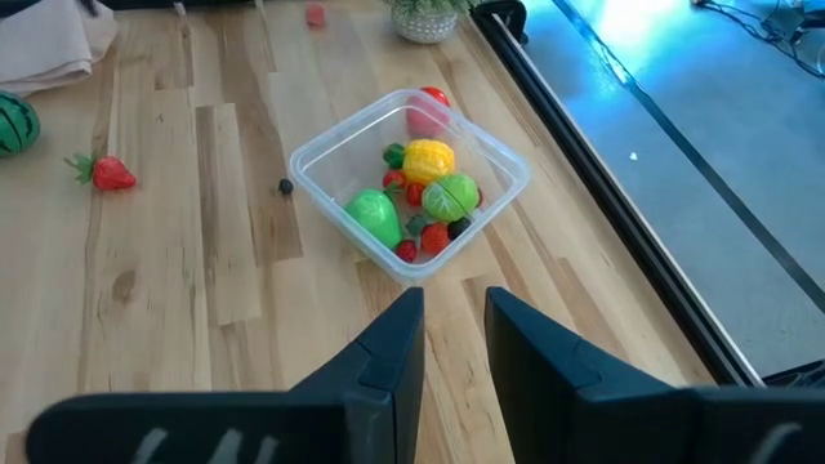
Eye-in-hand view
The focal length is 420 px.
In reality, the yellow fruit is 50 mm wide.
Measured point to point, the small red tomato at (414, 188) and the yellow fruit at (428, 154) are 37 mm apart.
